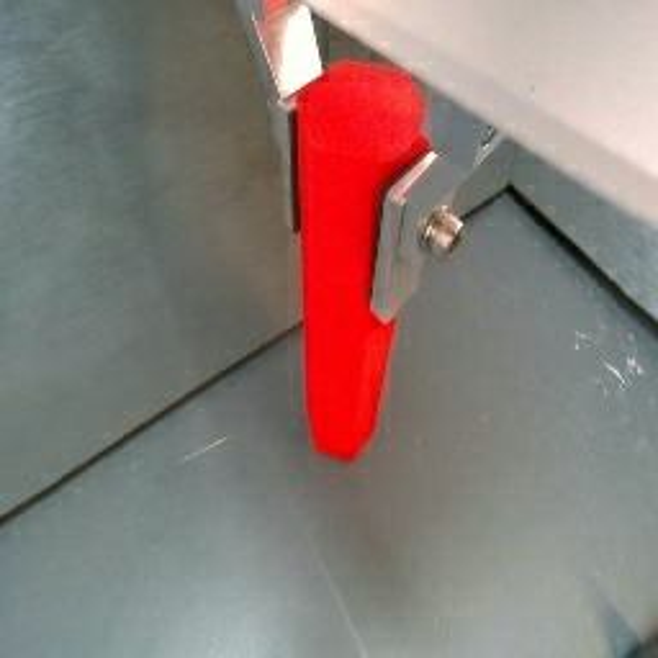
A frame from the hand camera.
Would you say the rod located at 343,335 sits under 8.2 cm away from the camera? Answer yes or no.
no
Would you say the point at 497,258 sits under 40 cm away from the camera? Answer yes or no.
yes
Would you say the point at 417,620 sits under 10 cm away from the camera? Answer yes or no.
no
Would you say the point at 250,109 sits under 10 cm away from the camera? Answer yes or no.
no
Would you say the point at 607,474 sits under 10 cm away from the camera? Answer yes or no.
no
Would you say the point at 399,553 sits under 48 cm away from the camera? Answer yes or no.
yes
